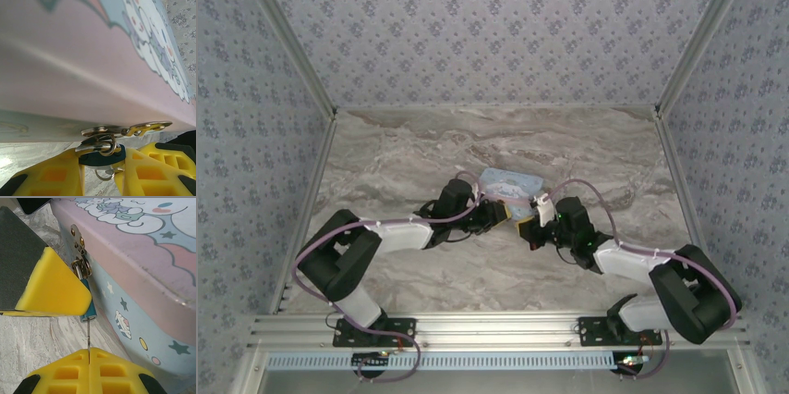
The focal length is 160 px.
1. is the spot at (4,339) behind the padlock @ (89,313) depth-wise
Yes
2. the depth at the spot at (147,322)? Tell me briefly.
About 7.2cm.
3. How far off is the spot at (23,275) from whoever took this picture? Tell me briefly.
Somewhere near 7.4cm.
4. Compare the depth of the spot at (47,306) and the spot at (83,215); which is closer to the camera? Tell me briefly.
The nearer one is the spot at (47,306).
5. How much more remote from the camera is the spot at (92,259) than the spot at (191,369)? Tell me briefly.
Estimated 3.4cm.
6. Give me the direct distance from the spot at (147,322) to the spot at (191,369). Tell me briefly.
I get 2.5cm.
